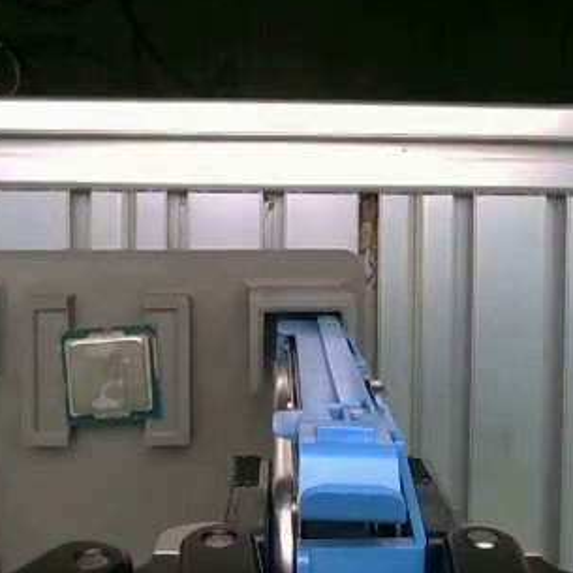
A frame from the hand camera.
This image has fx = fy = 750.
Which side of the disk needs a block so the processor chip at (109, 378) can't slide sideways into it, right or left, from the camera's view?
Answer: Left.
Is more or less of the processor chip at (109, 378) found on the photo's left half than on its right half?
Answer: More.
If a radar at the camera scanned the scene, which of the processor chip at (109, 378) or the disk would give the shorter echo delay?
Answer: The disk.
